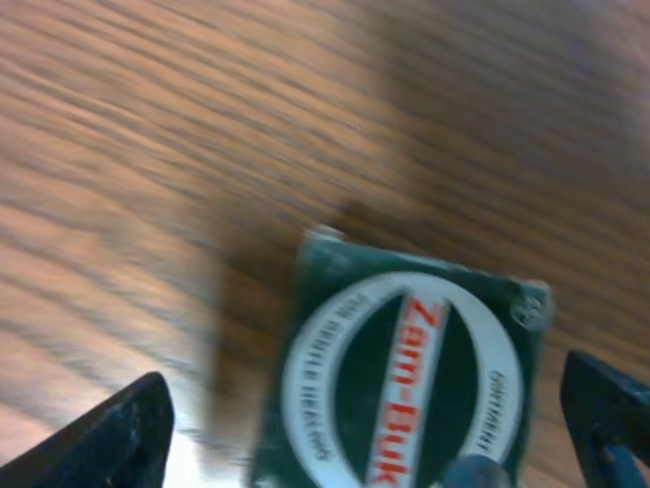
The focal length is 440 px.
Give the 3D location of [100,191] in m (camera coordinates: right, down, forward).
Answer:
(-0.064, -0.015, 0.130)

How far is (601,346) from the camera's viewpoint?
0.13m

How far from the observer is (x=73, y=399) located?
12.4 centimetres

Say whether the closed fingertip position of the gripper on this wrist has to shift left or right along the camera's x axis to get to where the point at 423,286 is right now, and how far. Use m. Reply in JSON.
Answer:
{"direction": "right", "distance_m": 0.017}

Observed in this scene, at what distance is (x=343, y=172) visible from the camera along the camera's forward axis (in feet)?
0.43

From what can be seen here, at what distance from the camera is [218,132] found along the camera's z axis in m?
0.13

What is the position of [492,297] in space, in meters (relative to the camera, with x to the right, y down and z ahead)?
(0.041, 0.013, 0.104)

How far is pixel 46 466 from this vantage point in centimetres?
6.3

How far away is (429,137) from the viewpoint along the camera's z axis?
0.434 feet

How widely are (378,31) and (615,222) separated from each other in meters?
0.10

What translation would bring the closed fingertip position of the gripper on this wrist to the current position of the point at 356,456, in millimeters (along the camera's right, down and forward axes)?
(1, 14, 5)

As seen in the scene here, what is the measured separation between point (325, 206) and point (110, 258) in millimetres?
63

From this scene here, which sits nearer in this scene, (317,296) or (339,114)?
(317,296)

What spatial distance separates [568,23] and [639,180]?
0.184 feet

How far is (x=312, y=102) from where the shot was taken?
0.435 feet

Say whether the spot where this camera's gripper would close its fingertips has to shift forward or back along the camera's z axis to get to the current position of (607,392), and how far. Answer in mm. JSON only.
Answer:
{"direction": "back", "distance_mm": 20}

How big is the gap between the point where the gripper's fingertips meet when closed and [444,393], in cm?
2.3

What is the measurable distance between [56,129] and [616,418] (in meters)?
0.15

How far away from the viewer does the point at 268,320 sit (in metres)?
0.13

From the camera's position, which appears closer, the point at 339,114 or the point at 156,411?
the point at 156,411

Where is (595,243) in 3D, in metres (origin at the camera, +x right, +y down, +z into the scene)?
(0.083, 0.000, 0.130)

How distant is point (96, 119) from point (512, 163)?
0.409ft

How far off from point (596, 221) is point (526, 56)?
57 mm

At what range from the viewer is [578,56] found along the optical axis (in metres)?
0.14
